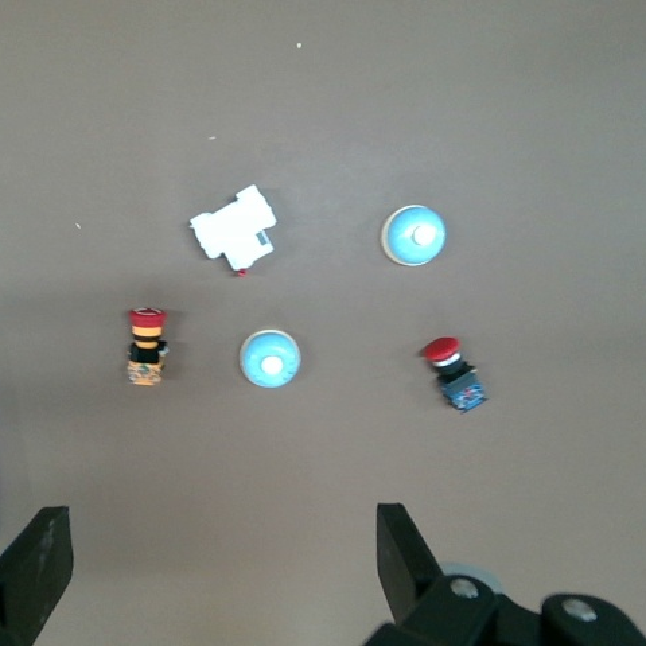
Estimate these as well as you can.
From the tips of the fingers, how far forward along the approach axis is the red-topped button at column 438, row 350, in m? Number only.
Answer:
0.394
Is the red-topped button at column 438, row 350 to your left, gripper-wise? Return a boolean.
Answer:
False
